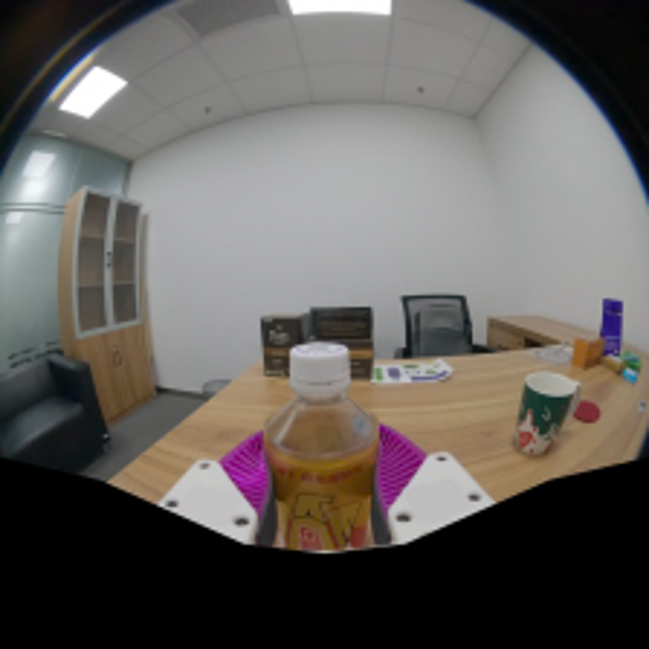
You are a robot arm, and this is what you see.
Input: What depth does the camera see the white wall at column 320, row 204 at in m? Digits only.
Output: 1.66
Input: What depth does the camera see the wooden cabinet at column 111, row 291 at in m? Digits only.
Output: 1.45
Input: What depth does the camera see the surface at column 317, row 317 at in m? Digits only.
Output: 0.57
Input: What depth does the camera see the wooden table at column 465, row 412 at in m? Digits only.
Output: 0.36
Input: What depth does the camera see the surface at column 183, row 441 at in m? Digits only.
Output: 0.30
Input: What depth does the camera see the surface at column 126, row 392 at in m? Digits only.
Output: 1.56
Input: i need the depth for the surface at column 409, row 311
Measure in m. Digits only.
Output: 1.37
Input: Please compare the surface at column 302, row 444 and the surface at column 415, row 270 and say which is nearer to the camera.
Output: surface at column 302, row 444
